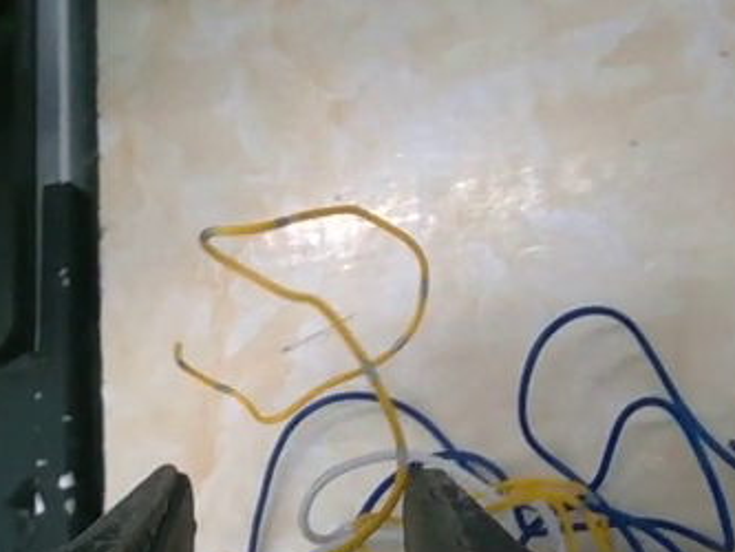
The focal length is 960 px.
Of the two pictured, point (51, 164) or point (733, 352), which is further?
point (51, 164)

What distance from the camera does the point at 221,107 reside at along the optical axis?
259 millimetres

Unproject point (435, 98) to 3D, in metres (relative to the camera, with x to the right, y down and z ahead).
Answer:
(0.017, -0.044, 0.243)

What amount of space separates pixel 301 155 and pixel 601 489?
0.111 metres

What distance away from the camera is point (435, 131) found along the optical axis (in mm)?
241

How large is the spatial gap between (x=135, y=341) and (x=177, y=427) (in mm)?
26

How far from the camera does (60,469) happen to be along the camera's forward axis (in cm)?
23.8

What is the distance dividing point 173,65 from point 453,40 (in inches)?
3.06

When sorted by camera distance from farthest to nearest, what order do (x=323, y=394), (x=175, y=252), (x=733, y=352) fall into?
1. (x=175, y=252)
2. (x=323, y=394)
3. (x=733, y=352)

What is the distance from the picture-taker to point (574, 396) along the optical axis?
213 millimetres

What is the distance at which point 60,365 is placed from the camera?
0.246m

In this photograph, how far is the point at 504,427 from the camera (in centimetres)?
21.5

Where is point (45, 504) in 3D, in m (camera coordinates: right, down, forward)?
(-0.082, 0.058, 0.236)

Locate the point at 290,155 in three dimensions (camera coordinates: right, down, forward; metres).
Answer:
(-0.020, -0.031, 0.249)

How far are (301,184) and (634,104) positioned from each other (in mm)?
83

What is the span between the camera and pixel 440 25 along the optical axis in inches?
9.81

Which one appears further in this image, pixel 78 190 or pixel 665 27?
pixel 78 190

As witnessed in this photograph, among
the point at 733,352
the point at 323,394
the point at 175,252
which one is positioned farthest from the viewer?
the point at 175,252

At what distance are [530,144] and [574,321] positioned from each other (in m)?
0.045

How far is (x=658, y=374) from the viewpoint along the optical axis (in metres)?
0.210

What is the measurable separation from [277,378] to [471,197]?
0.064 metres

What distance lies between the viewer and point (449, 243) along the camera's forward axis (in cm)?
23.1

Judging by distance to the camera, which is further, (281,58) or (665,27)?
(281,58)
